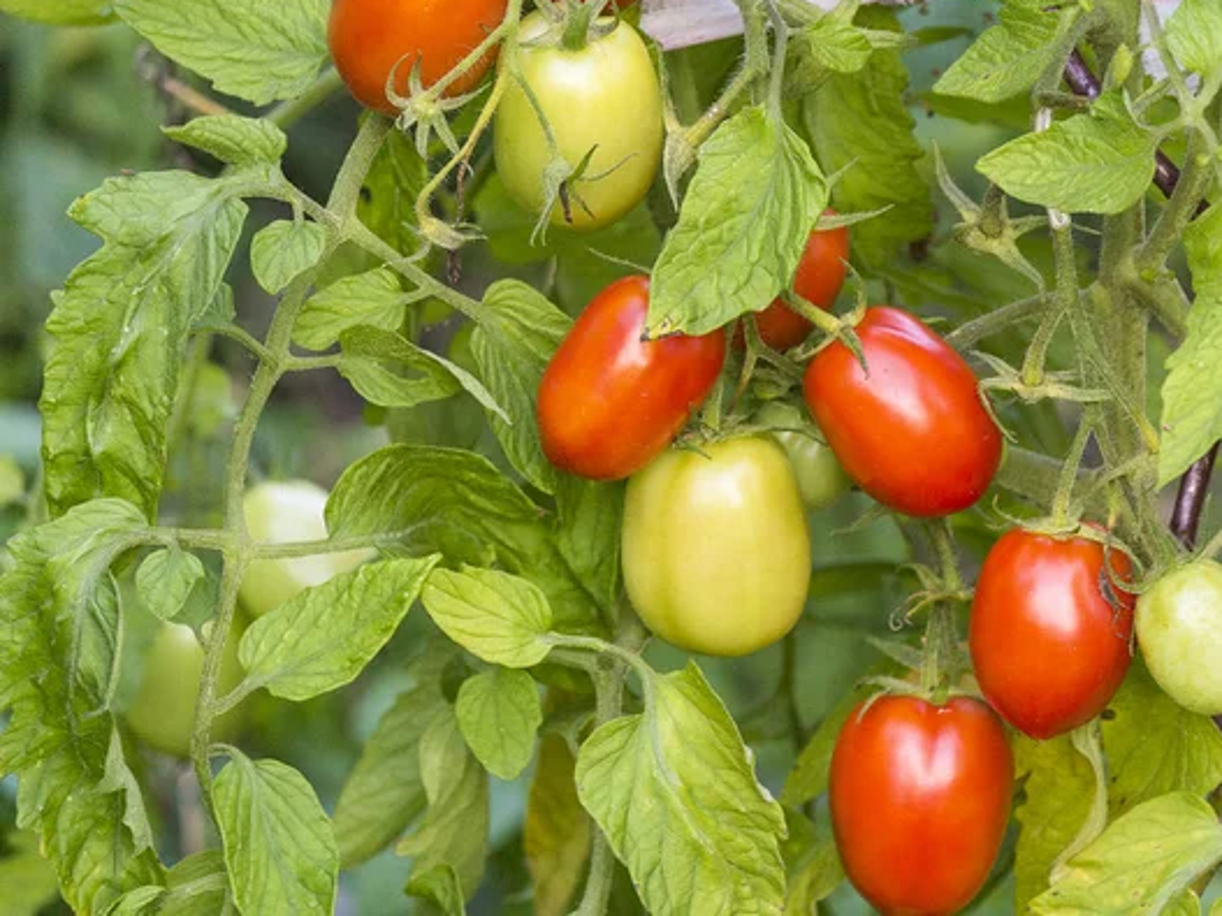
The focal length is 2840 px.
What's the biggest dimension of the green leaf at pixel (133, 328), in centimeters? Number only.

9.9

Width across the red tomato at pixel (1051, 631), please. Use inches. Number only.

1.8

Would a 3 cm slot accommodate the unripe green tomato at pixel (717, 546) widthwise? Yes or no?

No

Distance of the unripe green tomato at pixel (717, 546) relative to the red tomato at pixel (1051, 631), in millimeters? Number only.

101

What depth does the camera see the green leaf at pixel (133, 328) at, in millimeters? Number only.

778

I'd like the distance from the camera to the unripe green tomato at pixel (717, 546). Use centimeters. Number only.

83.8

